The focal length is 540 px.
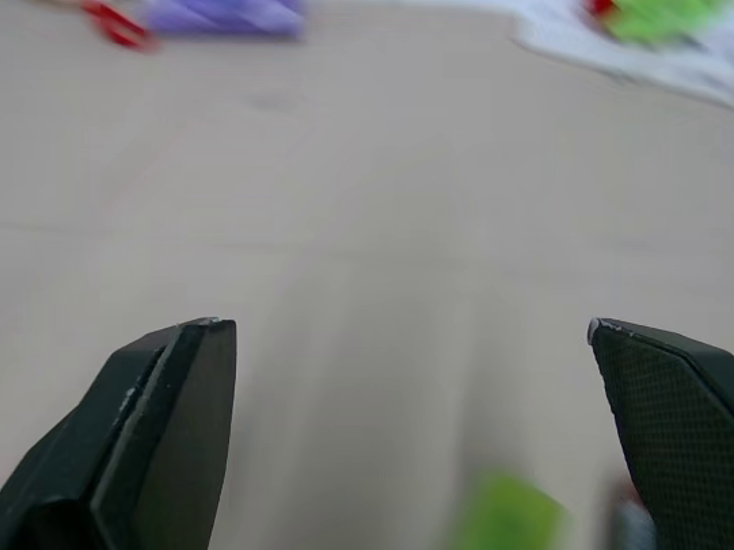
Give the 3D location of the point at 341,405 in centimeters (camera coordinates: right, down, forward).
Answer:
(-0.9, 4.4, 18.2)

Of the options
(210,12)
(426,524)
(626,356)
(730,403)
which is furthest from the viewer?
(210,12)

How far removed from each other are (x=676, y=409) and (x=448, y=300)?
5.93 inches

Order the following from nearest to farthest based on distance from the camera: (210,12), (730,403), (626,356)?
1. (730,403)
2. (626,356)
3. (210,12)

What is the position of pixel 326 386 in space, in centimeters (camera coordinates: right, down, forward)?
(-1.4, 3.9, 18.7)

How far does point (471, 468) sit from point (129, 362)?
12.5 centimetres

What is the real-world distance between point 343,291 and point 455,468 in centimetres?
8.9

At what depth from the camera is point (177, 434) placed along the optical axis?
0.216ft

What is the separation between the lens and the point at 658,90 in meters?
0.433

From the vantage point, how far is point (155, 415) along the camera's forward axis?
63mm

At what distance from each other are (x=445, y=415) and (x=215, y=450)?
0.374 feet

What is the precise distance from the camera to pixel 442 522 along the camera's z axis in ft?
0.501

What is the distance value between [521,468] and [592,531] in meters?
0.025

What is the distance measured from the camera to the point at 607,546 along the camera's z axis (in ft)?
0.483

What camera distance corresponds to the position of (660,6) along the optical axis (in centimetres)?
43.0

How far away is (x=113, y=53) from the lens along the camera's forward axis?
41.0cm

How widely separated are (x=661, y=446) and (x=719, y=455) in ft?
0.043

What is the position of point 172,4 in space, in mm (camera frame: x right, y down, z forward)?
(-155, -216, 423)

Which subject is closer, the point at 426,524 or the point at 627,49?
the point at 426,524

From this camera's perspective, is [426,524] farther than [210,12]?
No

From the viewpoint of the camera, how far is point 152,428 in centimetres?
6.1

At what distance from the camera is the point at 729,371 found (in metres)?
0.072
